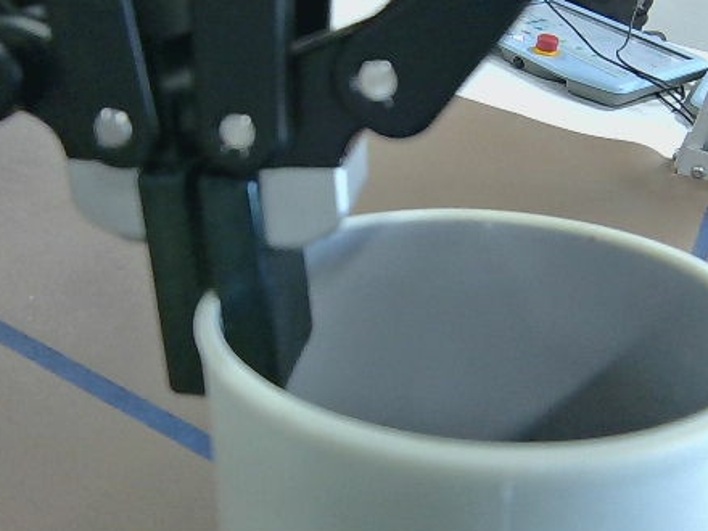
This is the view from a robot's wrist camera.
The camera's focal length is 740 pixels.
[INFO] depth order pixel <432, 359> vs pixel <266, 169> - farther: pixel <432, 359>
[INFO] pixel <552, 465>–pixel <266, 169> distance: 5.9 centimetres
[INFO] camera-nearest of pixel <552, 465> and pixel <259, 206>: pixel <552, 465>
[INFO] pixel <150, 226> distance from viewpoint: 11.9 centimetres
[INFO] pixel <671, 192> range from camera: 51.5 centimetres
